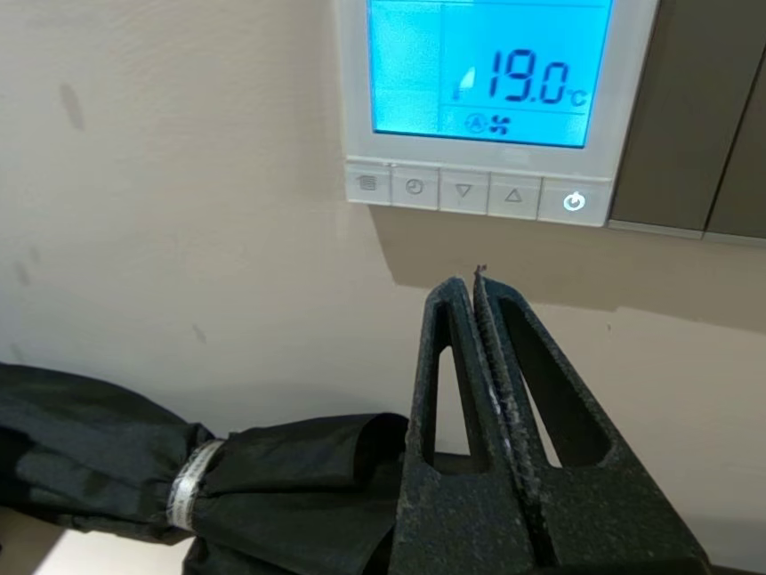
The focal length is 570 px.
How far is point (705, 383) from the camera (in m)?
0.228
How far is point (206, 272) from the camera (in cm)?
25.6
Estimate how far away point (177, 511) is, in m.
0.265
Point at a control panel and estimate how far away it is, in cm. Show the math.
Pixel: (627, 107)
Endpoints: (343, 113), (632, 113)
Size in the image = 632 - 343 = 289 px
Physical size ≈ 8.4 cm
Distance from the camera = focal length × physical size / size in the image = 570 × 8.4 / 289 = 16.6 cm
